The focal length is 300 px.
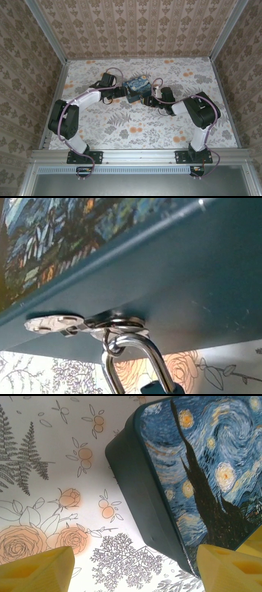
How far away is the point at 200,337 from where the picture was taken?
0.104 meters

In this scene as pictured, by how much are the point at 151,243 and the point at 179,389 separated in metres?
0.064

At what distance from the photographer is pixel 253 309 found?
0.246ft

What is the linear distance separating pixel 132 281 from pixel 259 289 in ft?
0.094

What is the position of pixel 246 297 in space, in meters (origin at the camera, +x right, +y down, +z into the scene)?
(0.028, 0.000, 0.068)

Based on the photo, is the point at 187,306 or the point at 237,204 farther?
the point at 187,306

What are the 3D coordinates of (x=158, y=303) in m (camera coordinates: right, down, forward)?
(0.007, 0.002, 0.077)

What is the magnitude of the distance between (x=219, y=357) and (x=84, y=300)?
69mm

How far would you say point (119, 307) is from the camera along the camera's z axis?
8.1 centimetres

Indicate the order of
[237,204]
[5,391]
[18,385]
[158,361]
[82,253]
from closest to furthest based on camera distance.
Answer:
[237,204]
[82,253]
[158,361]
[18,385]
[5,391]

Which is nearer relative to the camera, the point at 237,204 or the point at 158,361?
the point at 237,204

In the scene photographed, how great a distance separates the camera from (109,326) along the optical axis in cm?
8.9

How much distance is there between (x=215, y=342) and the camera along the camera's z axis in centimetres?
11.0

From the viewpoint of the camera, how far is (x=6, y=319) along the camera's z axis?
88mm

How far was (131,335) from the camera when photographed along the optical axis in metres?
0.091

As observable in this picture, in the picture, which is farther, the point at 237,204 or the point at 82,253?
the point at 82,253

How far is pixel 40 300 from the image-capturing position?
7.1 centimetres

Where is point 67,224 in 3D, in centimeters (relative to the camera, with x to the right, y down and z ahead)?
(-1.4, -1.6, 6.9)

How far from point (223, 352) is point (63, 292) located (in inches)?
2.88

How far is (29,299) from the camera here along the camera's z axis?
0.248 ft

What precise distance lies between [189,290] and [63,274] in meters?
0.027

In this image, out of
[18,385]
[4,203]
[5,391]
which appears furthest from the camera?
[5,391]
